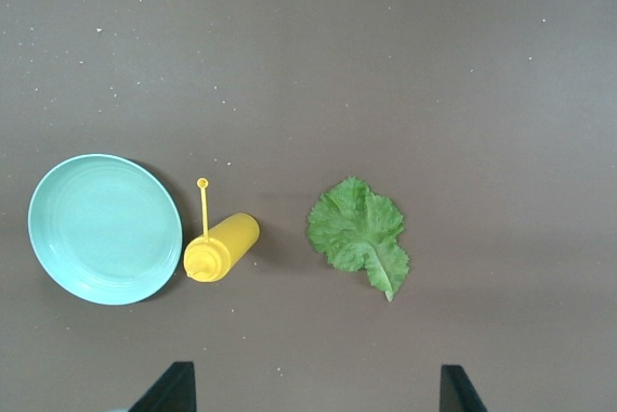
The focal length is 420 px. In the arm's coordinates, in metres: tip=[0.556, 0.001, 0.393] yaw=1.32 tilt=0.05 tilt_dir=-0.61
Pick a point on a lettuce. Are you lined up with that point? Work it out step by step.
Lettuce: pixel (354, 224)
Spot straight below the gripper: (343, 219)
Error right in the picture ≈ 0.014 m
Error up in the picture ≈ -0.007 m
Picture right, in the arm's axes = (cos(yaw), sin(yaw)) = (cos(1.32), sin(1.32)) = (0.248, 0.969)
Picture up, in the arm's axes = (-sin(yaw), cos(yaw)) = (-0.969, 0.248)
Move = error right * picture right + error up * picture up = 0.014 * (0.248, 0.969) + (-0.007) * (-0.969, 0.248) = (0.010, 0.012) m
New position = tip + move = (0.556, 0.001) + (0.010, 0.012) = (0.566, 0.013) m
Distance to move = sqrt(0.010^2 + 0.012^2) = 0.016 m
Lined up (within 0.02 m)? 0.016 < 0.02, so yes
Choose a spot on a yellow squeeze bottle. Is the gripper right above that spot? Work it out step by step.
Yellow squeeze bottle: pixel (214, 252)
Spot straight below the gripper: (343, 219)
Error right in the picture ≈ -0.124 m
Error up in the picture ≈ -0.009 m
Picture right, in the arm's axes = (cos(yaw), sin(yaw)) = (cos(1.32), sin(1.32)) = (0.248, 0.969)
Picture up, in the arm's axes = (-sin(yaw), cos(yaw)) = (-0.969, 0.248)
Move = error right * picture right + error up * picture up = -0.124 * (0.248, 0.969) + (-0.009) * (-0.969, 0.248) = (-0.022, -0.122) m
New position = tip + move = (0.556, 0.001) + (-0.022, -0.122) = (0.534, -0.121) m
Distance to move = sqrt((-0.022)^2 + (-0.122)^2) = 0.124 m
Lined up (within 0.02 m)? 0.124 >= 0.02, so no
